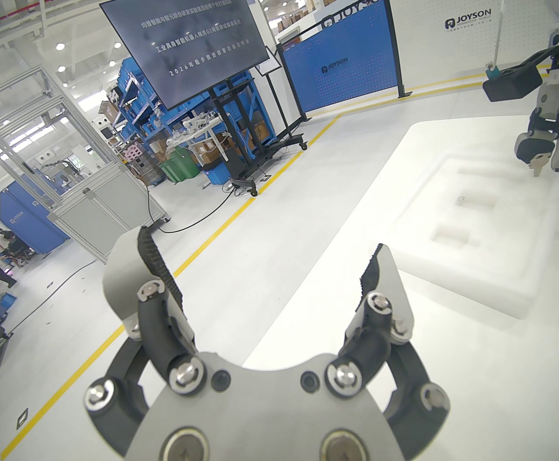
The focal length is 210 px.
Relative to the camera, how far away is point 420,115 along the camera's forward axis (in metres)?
1.990

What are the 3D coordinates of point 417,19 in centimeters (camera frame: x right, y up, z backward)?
(158.9, 227.2, -195.9)

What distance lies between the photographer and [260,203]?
2.028m

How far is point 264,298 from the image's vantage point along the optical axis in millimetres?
1174

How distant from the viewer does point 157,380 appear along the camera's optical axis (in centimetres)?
108.9

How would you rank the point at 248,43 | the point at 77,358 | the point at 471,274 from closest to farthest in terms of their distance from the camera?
the point at 471,274 → the point at 77,358 → the point at 248,43

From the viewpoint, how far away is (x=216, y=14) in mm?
1810

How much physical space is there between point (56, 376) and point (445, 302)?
2415 mm

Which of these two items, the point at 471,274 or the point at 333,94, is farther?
the point at 333,94

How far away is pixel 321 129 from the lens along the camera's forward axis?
2889 millimetres

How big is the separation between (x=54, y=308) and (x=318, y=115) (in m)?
4.641

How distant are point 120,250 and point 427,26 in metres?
3.376

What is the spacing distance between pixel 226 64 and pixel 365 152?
1.598m

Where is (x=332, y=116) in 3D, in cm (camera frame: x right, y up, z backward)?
(99.4, 178.9, -311.5)

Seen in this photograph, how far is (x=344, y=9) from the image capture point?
2238 mm

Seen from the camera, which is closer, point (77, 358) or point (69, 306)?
point (77, 358)

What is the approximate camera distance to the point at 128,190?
2.467 metres

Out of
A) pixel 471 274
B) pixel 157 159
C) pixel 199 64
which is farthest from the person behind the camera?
pixel 157 159

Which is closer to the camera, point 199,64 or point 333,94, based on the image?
point 199,64

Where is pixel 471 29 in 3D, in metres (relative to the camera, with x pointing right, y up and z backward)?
(2.020, 2.032, -1.741)

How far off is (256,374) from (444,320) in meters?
0.300

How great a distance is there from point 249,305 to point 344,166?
4.781 ft

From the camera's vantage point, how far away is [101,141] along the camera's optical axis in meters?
2.259
